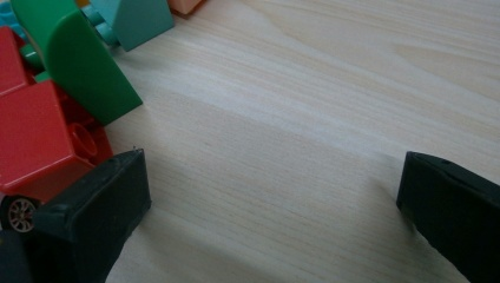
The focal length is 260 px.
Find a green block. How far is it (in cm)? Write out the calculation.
Location: (79, 65)
Endpoints: (45, 72), (99, 37)
Apparent size = √((99 − 45)² + (72 − 37)²) = 64 px
Real size ≈ 2.0 cm
Depth = focal length × real size ÷ apparent size = 260 × 2.0 ÷ 64 = 8.1 cm
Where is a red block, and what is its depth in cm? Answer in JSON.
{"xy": [37, 138], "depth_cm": 7.3}
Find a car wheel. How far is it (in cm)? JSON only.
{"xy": [17, 211], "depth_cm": 8.2}
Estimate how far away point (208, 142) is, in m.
0.107
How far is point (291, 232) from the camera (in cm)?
9.2
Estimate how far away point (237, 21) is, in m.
0.137
